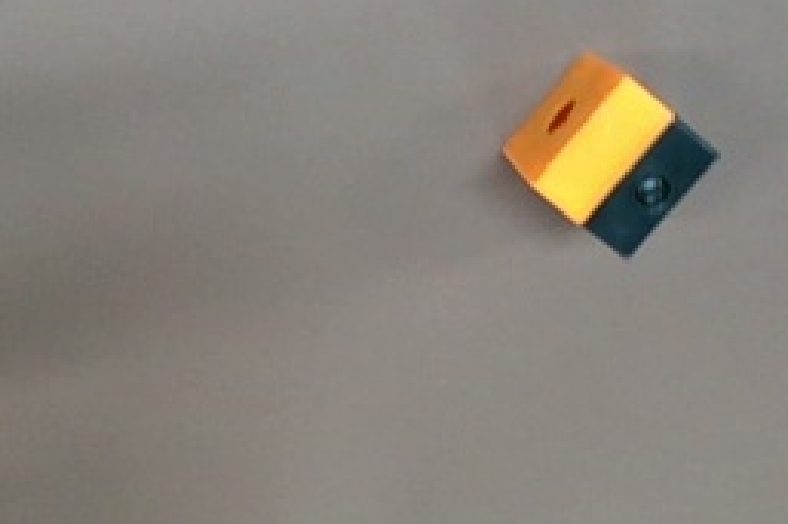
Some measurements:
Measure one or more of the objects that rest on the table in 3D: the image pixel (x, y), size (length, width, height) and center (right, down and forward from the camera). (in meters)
- orange and black block: [602, 148]; [0.072, 0.071, 0.077]; [0.105, -0.062, 0.628] m

